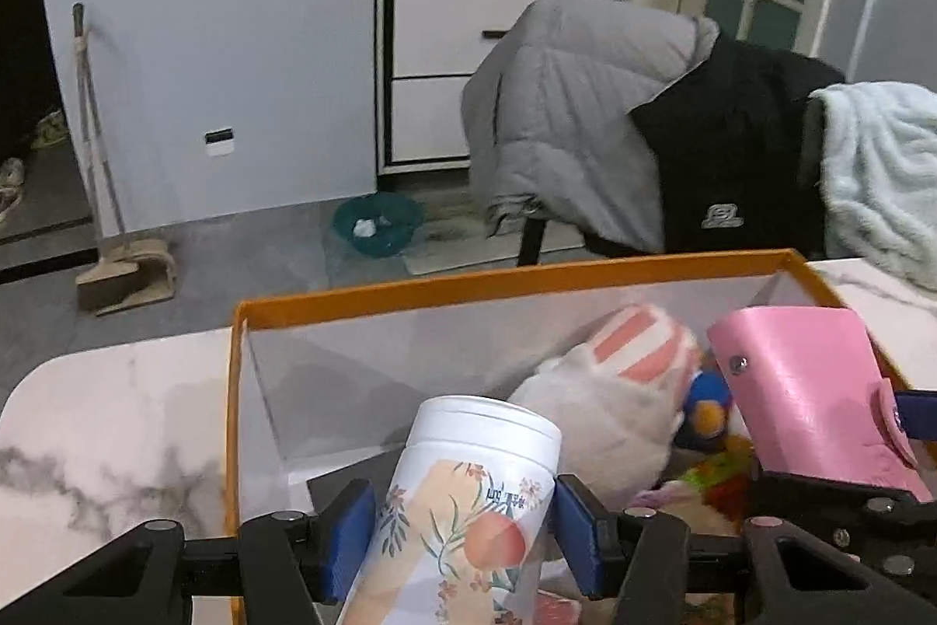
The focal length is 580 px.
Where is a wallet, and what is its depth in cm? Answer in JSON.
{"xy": [809, 399], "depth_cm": 15.0}
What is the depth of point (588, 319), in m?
0.282
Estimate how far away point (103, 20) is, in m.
1.101
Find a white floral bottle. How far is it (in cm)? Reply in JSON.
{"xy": [460, 531], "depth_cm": 12.9}
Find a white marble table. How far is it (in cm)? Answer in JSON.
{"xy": [102, 422], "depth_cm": 31.3}
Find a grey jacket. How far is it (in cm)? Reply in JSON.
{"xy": [576, 111], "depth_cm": 72.5}
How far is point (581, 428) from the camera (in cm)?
24.3
